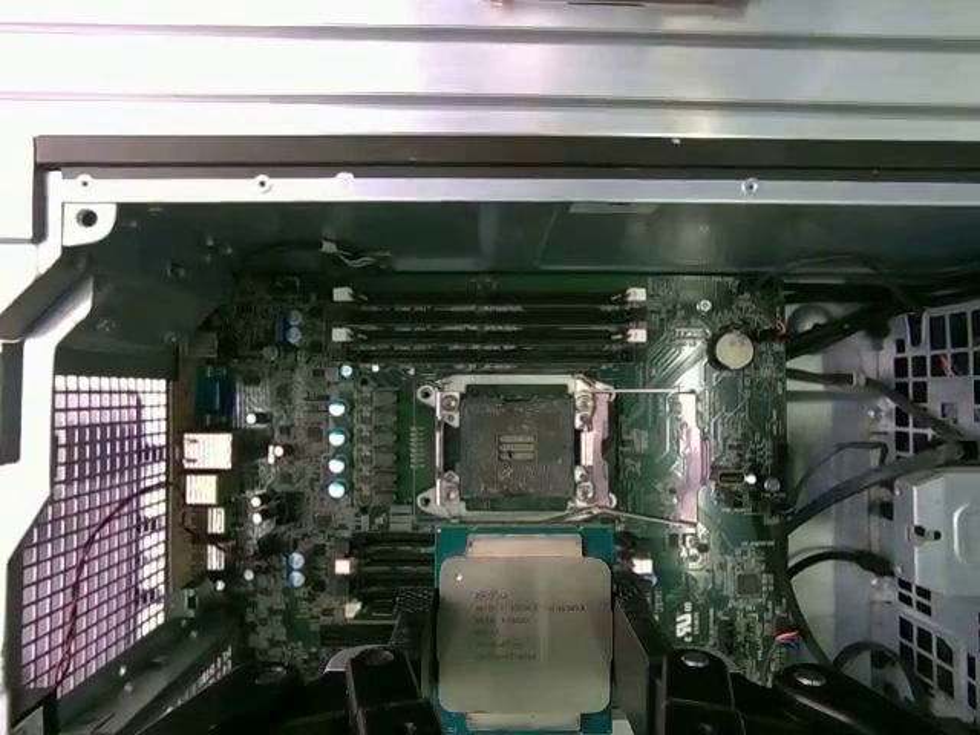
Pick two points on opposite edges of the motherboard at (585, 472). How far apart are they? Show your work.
Actual size ~ 28.2 cm
Endpoints: (242, 472), (781, 473)
Size in the image = sqrt((781 - 242)**2 + (473 - 472)**2) = 539 px
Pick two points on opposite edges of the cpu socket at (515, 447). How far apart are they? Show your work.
Actual size ~ 8.6 cm
Endpoints: (434, 447), (602, 447)
Size in the image = 602 - 434 = 168 px
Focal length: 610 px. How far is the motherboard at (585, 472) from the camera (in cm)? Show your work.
Depth = focal length * actual size / size in the image = 610 * 28.2 / 539 = 31.9 cm
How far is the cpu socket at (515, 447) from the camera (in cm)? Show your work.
Depth = focal length * actual size / size in the image = 610 * 8.6 / 168 = 31.2 cm
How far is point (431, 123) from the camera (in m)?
0.343
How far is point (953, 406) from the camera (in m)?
0.287
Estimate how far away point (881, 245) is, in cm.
25.0
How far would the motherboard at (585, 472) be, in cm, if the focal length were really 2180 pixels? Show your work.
Depth = focal length * actual size / size in the image = 2180 * 28.2 / 539 = 114.1 cm
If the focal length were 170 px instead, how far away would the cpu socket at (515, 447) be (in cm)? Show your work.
Depth = focal length * actual size / size in the image = 170 * 8.6 / 168 = 8.7 cm
